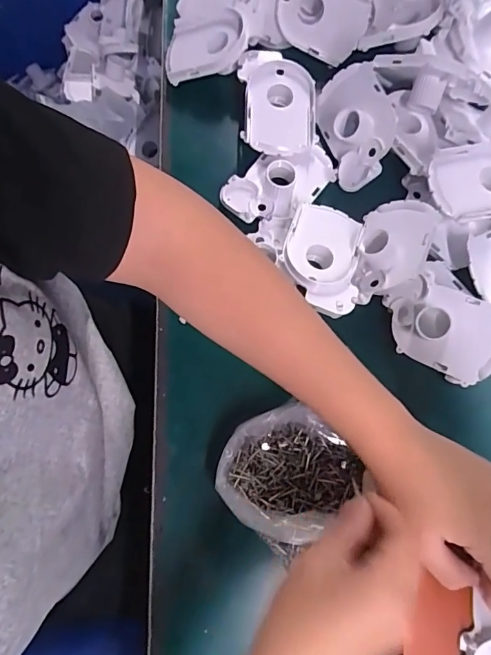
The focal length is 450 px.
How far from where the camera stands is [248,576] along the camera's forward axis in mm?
347

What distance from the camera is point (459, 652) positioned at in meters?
0.281

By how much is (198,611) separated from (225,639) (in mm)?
28

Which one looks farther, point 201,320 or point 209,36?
point 209,36

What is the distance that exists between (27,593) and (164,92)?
0.423 meters

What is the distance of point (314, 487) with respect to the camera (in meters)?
0.340

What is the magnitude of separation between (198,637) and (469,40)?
0.564 m

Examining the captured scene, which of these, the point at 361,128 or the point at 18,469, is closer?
the point at 18,469

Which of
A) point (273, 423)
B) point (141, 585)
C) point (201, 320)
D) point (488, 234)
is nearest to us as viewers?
point (201, 320)

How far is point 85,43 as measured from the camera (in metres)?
0.727

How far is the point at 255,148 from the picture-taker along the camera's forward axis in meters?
0.412

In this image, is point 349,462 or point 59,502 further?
point 349,462

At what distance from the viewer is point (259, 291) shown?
29.8cm

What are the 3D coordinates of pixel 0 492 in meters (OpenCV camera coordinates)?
(-0.143, 0.096, 0.263)

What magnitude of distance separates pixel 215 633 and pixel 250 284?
26.2 centimetres

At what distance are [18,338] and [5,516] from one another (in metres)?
0.102

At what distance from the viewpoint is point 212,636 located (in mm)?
337

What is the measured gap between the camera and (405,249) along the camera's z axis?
37.4 centimetres

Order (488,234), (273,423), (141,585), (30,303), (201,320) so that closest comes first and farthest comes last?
(30,303)
(201,320)
(273,423)
(488,234)
(141,585)

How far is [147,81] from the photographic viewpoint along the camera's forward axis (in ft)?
2.205

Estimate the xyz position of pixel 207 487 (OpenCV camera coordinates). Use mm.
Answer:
(-30, 129, 362)

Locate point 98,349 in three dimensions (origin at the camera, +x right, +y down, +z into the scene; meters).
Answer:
(-0.143, 0.022, 0.439)

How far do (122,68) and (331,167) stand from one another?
1.422 feet
